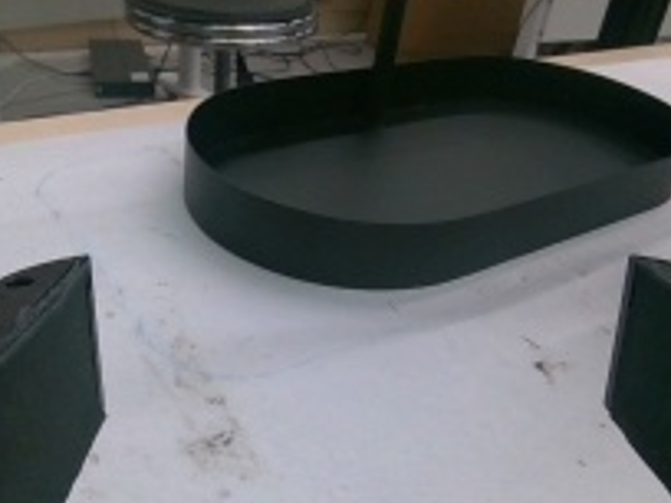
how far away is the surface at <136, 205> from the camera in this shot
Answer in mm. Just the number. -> 314
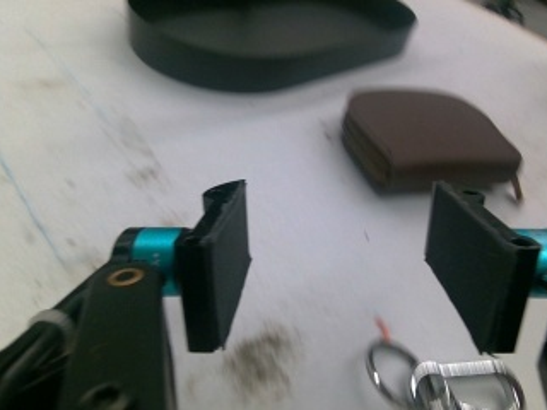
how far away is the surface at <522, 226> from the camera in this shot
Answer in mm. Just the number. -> 223
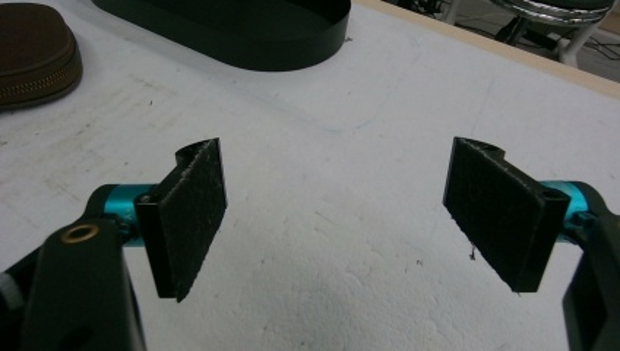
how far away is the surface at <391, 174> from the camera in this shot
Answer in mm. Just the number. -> 212
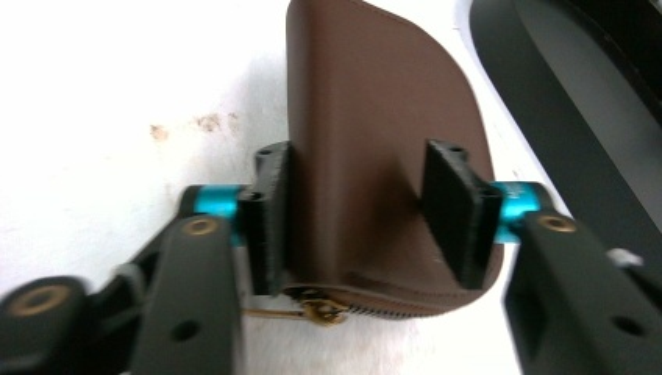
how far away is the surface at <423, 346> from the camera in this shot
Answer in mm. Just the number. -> 120
